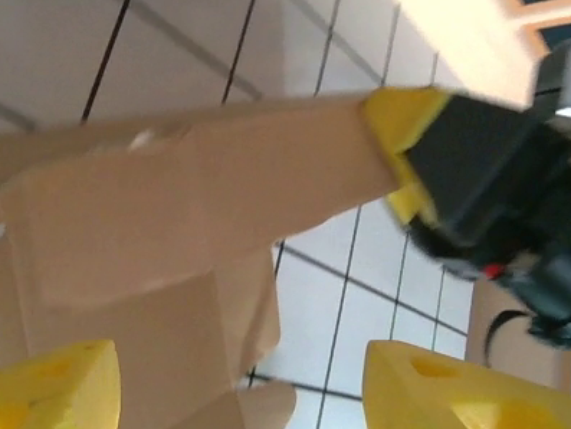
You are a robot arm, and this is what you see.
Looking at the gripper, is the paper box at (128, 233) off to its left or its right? left
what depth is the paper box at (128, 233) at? 0.171 meters
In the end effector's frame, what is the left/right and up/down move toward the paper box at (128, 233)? 0.032 meters to the left; 0.024 meters down
